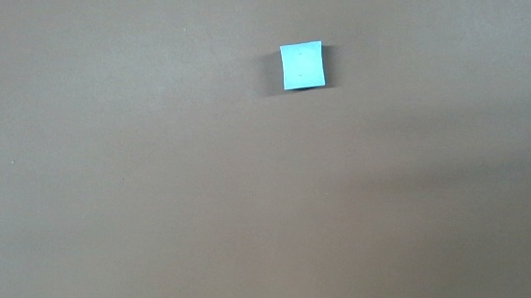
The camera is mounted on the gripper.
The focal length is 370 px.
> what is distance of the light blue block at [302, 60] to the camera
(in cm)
about 53.2 cm
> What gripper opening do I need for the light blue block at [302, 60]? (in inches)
about 2.2 in
